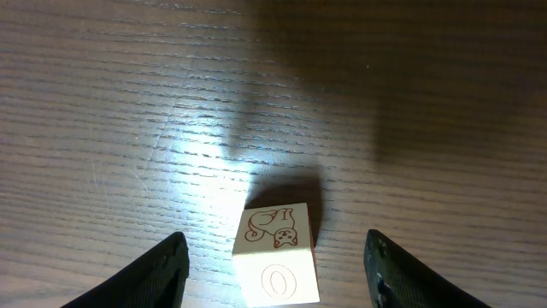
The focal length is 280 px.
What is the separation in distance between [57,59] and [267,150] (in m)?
0.09

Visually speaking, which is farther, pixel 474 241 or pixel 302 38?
pixel 474 241

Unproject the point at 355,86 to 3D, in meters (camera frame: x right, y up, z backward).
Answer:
(0.032, 0.025, -0.104)

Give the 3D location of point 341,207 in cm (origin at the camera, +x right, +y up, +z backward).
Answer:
(3.2, -2.5, -12.7)

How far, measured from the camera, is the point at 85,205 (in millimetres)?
135

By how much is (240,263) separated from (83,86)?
9.4 cm

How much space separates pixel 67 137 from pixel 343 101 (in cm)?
11.9

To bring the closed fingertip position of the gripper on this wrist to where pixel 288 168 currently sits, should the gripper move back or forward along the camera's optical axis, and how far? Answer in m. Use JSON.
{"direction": "forward", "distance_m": 0.025}

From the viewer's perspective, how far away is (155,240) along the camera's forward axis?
142 millimetres

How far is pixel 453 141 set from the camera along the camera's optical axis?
11.1 centimetres

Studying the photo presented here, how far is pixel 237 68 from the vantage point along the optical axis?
104 millimetres

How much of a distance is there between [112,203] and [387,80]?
13.4 cm

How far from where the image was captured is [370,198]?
12.4cm

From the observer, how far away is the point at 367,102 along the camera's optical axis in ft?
0.35

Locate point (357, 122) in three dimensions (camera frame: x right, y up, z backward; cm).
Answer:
(3.4, 1.2, -11.0)

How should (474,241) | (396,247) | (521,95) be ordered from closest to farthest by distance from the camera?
(396,247) < (521,95) < (474,241)

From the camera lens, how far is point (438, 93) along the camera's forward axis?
10.3 centimetres

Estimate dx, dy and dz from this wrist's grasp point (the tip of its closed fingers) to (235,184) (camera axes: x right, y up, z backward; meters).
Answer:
(-0.016, 0.021, -0.030)

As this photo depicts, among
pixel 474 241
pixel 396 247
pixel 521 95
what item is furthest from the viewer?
pixel 474 241

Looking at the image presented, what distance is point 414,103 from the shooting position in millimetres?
105

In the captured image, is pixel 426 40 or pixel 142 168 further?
pixel 142 168

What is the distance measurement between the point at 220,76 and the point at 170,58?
0.064 feet

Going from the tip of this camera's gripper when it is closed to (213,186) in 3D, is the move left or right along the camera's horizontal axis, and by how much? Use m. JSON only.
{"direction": "left", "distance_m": 0.026}

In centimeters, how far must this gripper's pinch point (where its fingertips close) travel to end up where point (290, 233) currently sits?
1.6

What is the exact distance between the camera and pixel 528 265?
13.3 centimetres

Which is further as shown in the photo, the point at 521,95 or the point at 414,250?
the point at 414,250
